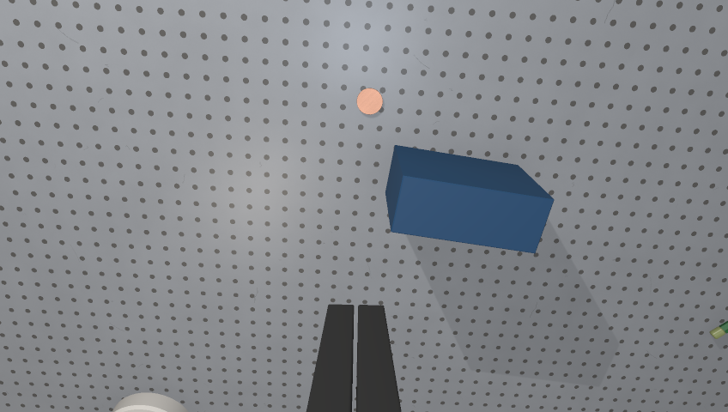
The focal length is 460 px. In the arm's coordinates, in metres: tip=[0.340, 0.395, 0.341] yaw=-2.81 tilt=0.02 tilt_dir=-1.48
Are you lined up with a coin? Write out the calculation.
Coin: at (369, 101)
Spot straight below the gripper: (358, 107)
Gap right in the picture ≈ 0.009 m
Gap up in the picture ≈ 0.004 m
Picture right, in the arm's axes = (cos(yaw), sin(yaw)) = (cos(-2.81), sin(-2.81)) = (-0.946, -0.326)
Picture up, in the arm's axes = (-sin(yaw), cos(yaw)) = (0.326, -0.946)
Move = gap right × picture right + gap up × picture up = 0.009 × (-0.946, -0.326) + 0.004 × (0.326, -0.946) = (-0.007, -0.007) m
Target = tip + move = (0.340, 0.395) + (-0.007, -0.007) = (0.333, 0.388) m
Distance to move = √((-0.007)² + (-0.007)²) = 0.010 m
Lined up (within 0.02 m)? 0.010 < 0.02, so yes
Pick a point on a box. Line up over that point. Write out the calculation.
Box: at (465, 200)
Spot straight below the gripper: (358, 107)
Gap right in the picture ≈ 0.076 m
Gap up in the picture ≈ -0.049 m
Picture right, in the arm's axes = (cos(yaw), sin(yaw)) = (cos(-2.81), sin(-2.81)) = (-0.946, -0.326)
Picture up, in the arm's axes = (-sin(yaw), cos(yaw)) = (0.326, -0.946)
Move = gap right × picture right + gap up × picture up = 0.076 × (-0.946, -0.326) + (-0.049) × (0.326, -0.946) = (-0.088, 0.022) m
Target = tip + move = (0.340, 0.395) + (-0.088, 0.022) = (0.252, 0.417) m
Distance to move = √((-0.088)² + 0.022²) = 0.091 m
Lined up before moving (within 0.02 m)? 0.091 ≥ 0.02, so no
